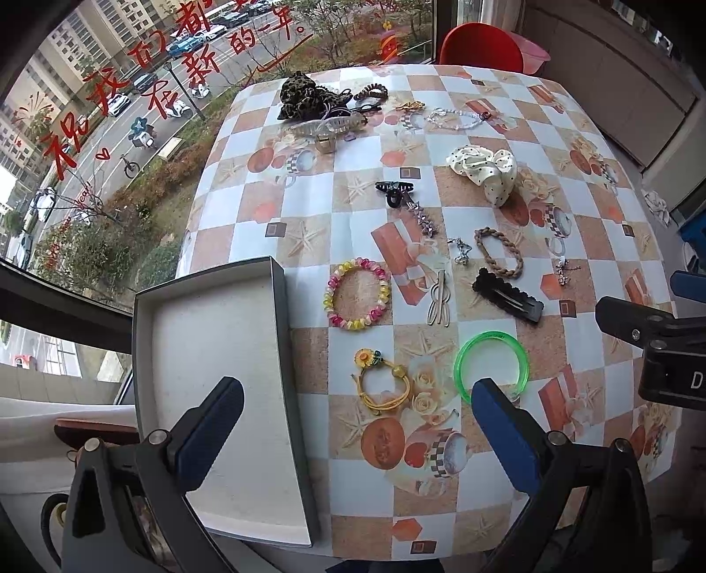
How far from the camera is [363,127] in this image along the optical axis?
343 millimetres

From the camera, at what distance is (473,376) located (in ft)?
0.783

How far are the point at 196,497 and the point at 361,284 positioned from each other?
0.334 meters

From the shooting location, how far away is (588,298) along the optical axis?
23.7 cm

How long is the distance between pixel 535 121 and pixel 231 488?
691 millimetres

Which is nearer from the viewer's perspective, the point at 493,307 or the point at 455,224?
the point at 493,307

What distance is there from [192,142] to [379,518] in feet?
7.346

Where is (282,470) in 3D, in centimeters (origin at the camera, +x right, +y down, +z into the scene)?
(-7.5, 17.1, 23.0)

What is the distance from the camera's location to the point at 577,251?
25.3cm

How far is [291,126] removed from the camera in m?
0.360

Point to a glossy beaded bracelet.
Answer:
(358, 294)

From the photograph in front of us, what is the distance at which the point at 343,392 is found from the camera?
251 millimetres

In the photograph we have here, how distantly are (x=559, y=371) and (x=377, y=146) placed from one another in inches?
14.11

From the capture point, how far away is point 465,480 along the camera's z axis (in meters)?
0.210

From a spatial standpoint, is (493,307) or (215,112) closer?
(493,307)

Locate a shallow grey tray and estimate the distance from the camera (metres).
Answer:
(283,353), 0.238 metres

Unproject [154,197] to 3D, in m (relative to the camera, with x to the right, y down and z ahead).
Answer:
(-1.372, -0.711, 1.378)

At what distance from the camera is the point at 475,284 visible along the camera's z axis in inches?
10.06

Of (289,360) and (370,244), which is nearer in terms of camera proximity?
(289,360)
